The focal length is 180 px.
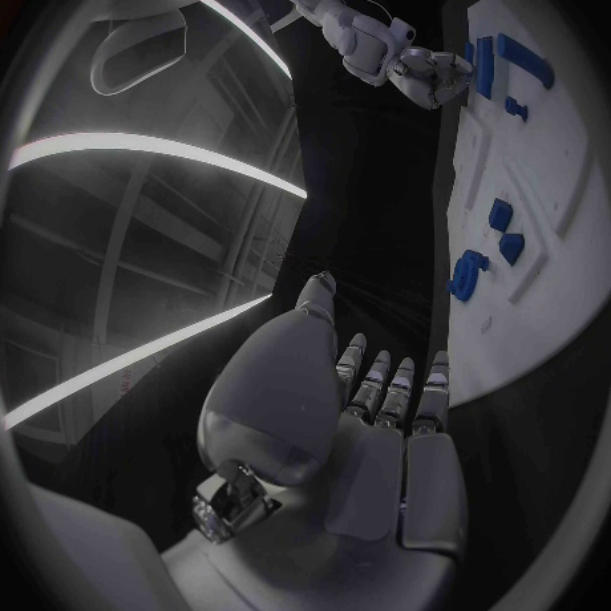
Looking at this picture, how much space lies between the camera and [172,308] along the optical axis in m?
2.10

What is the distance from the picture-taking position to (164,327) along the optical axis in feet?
6.75

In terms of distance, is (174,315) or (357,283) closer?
(357,283)

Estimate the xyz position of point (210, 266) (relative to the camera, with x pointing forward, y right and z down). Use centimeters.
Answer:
(236.7, -136.0, -44.7)

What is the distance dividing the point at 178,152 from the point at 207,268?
4.697ft

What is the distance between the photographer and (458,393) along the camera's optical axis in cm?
14.2

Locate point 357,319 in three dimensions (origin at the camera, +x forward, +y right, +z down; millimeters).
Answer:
(1167, 346, 74)

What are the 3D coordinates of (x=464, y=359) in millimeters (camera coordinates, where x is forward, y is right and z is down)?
(150, 174, 48)

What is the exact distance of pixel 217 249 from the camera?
230.1 centimetres

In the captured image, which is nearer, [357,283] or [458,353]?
[458,353]

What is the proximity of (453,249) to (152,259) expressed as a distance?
8.526 ft

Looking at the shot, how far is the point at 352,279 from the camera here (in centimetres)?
132.0

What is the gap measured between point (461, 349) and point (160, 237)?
2.59 meters

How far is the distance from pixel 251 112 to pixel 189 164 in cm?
133.6

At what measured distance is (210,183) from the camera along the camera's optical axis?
210.8 cm

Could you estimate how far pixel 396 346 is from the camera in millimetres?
974

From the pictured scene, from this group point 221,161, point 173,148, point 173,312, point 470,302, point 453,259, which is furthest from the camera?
point 173,312

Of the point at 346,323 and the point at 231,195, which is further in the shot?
the point at 231,195

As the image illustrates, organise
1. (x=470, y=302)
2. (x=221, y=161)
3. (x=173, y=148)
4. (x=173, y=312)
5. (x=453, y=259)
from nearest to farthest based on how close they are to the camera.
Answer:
(x=470, y=302) → (x=453, y=259) → (x=173, y=148) → (x=221, y=161) → (x=173, y=312)

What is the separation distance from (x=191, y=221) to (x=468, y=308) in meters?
2.69

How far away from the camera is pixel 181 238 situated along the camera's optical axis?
73.64 inches

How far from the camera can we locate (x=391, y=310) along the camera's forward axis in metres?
1.09

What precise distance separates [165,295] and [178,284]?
0.23 m
